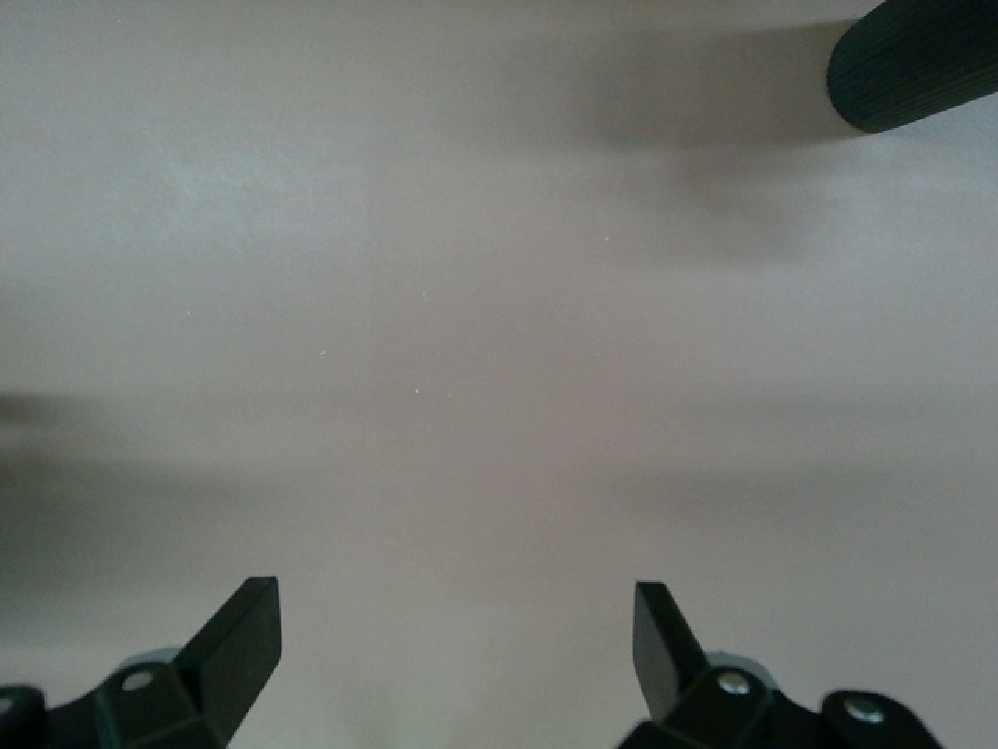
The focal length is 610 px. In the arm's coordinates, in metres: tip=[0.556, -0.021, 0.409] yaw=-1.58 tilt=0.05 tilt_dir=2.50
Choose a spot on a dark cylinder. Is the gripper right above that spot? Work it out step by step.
Dark cylinder: at (920, 58)
Spot straight below the gripper: (499, 373)
Gap right in the image ≈ 0.280 m
Gap up in the image ≈ 0.225 m
Image right, in the arm's axes = (cos(yaw), sin(yaw)) = (cos(-1.58), sin(-1.58)) = (-0.009, -1.000)
Image up, in the arm's axes = (-sin(yaw), cos(yaw)) = (1.000, -0.009)
Move = gap right × image right + gap up × image up = 0.280 × (-0.009, -1.000) + 0.225 × (1.000, -0.009) = (0.222, -0.282) m
Target = tip + move = (0.556, -0.021) + (0.222, -0.282) = (0.778, -0.303) m
Distance to move = √(0.222² + (-0.282)²) = 0.359 m
Lined up (within 0.02 m)? 0.359 ≥ 0.02, so no
